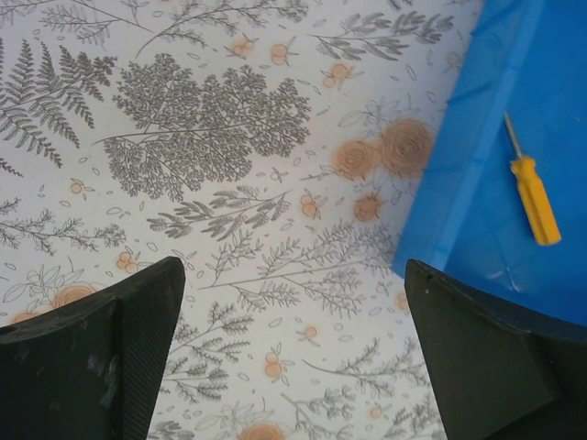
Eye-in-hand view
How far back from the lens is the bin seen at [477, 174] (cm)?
20.3 cm
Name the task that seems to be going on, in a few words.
Placing or retrieving a small tool
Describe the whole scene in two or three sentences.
Two black gripper fingers reach in from the bottom of the view over a pale surface printed with grey leafy sprigs and orange circles. On the right is a blue bin with a small yellow-handled screwdriver lying inside it.
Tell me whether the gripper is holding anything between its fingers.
No, it's empty.
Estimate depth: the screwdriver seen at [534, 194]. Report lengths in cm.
27.0 cm
